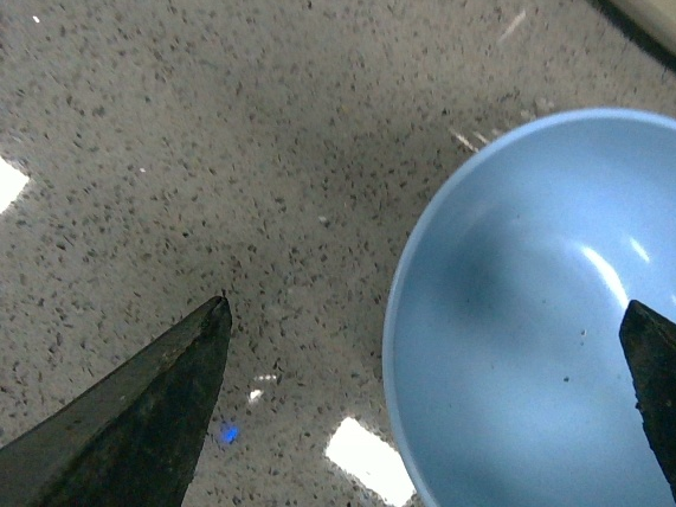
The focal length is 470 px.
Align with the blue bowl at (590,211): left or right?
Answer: right
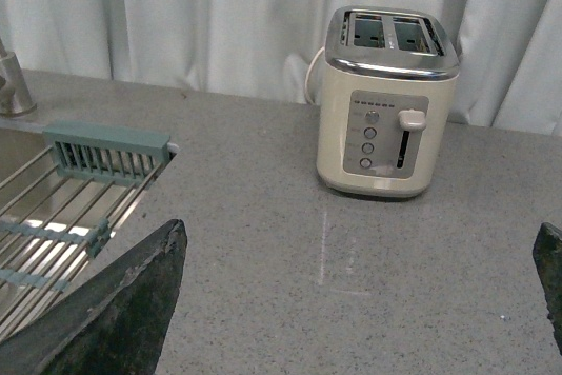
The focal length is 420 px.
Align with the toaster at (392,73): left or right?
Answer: right
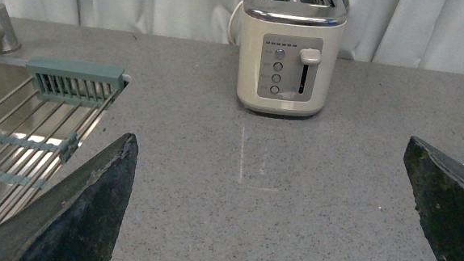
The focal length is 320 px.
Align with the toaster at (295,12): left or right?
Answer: right
